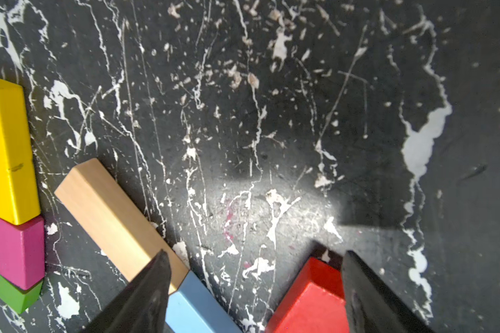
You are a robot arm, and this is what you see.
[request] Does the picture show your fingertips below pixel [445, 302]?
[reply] No.
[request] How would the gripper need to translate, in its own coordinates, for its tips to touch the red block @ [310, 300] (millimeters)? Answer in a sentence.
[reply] The fingertips will meet the red block @ [310, 300] after a gripper-frame move of 25 millimeters right, 27 millimeters down and 2 millimeters forward.
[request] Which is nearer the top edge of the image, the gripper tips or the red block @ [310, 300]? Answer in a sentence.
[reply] The gripper tips are closer to the top edge than the red block @ [310, 300].
